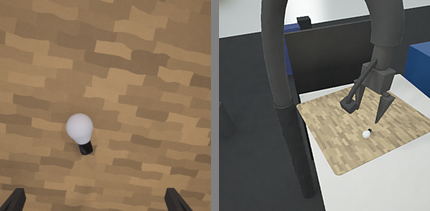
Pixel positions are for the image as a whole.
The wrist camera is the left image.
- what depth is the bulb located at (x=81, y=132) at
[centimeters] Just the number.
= 14.6
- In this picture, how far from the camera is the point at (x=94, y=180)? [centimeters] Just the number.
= 19.1
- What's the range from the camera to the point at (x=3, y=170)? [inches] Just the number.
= 6.9
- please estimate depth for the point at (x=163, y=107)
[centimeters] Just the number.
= 17.4
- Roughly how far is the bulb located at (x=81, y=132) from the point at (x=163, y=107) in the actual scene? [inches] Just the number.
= 3.3
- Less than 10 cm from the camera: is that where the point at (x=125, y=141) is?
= no
